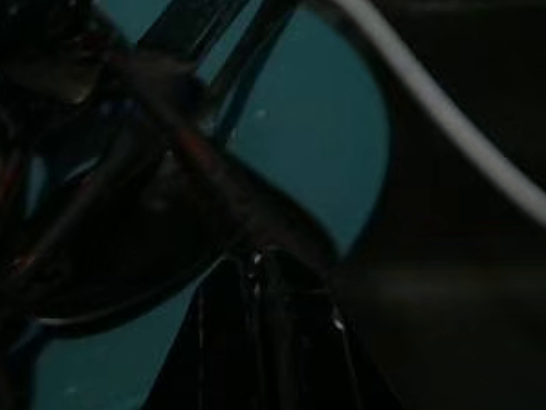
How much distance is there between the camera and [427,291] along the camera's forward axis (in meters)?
0.460

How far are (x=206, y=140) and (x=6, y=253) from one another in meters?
0.046

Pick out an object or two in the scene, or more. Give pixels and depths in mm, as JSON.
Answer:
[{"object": "utensil handle", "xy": [215, 169], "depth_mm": 144}]

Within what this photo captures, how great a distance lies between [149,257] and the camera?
0.137 meters

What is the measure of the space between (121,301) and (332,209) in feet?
0.136

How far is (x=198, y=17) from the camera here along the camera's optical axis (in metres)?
0.230

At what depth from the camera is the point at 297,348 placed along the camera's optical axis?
0.083 meters

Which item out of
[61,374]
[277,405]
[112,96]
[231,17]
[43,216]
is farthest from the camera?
[231,17]

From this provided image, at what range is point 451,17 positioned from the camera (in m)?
0.379

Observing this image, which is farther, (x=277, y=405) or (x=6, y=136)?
(x=6, y=136)

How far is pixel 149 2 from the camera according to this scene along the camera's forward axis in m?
0.241

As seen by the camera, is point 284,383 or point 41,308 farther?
point 41,308

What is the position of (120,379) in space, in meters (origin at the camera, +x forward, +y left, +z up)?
(0.112, 0.024, -0.027)

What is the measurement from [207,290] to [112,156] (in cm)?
7.1

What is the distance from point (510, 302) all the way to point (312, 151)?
33.5 centimetres

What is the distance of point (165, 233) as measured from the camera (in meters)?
0.142

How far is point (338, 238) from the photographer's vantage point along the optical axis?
0.126 metres

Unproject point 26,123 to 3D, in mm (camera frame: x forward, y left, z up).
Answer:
(175, 60, 20)
